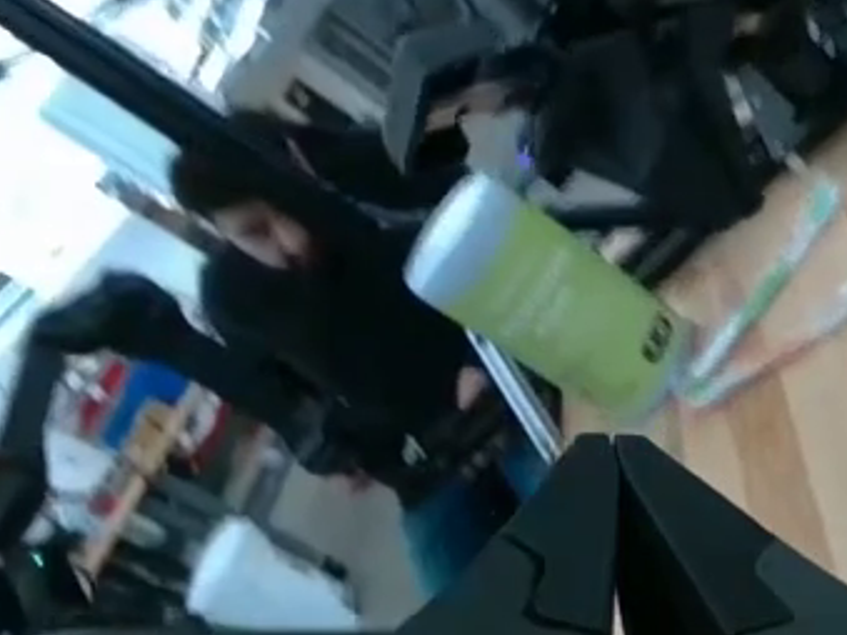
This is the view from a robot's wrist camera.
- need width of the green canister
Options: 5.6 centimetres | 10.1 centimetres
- 10.1 centimetres
